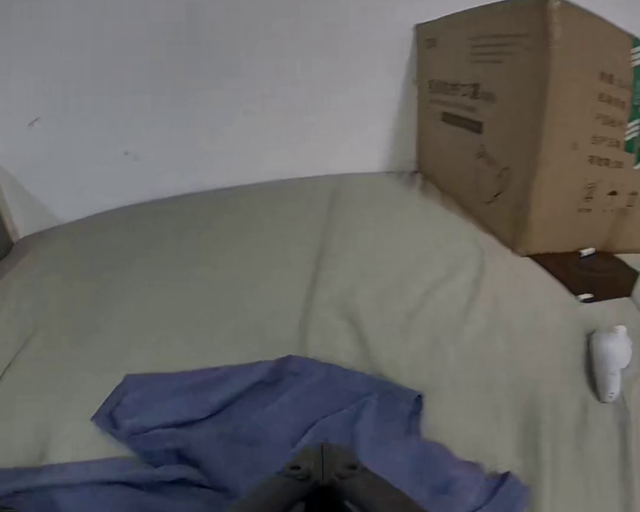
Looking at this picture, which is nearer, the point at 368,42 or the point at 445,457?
the point at 445,457

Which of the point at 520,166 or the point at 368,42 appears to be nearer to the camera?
the point at 520,166

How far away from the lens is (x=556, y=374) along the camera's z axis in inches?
12.97

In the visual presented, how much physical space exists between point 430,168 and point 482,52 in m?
0.424

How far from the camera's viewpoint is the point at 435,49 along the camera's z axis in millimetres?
809

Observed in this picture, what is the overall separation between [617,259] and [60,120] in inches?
62.28

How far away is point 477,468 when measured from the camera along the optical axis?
240 millimetres

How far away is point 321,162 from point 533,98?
0.688 metres

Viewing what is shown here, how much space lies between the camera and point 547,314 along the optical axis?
0.428m

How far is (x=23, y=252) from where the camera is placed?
0.813m

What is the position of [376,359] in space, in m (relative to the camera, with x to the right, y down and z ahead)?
(0.066, 0.118, 0.374)

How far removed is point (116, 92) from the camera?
853mm

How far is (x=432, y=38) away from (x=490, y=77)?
32.9 centimetres

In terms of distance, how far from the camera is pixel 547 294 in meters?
0.470

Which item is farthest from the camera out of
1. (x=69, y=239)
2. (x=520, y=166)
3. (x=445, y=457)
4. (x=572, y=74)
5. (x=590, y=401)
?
(x=69, y=239)

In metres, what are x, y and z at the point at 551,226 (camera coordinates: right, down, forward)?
(0.448, -0.074, 0.563)

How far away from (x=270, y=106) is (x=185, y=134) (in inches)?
10.59

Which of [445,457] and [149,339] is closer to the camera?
[445,457]

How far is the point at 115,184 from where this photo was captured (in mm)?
985

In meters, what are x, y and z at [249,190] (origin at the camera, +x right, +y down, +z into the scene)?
(-0.205, -0.196, 0.979)

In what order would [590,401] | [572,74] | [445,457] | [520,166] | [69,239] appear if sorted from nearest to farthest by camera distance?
[445,457]
[590,401]
[572,74]
[520,166]
[69,239]

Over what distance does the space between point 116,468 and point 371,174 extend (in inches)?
39.80

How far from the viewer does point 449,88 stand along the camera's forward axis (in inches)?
30.83
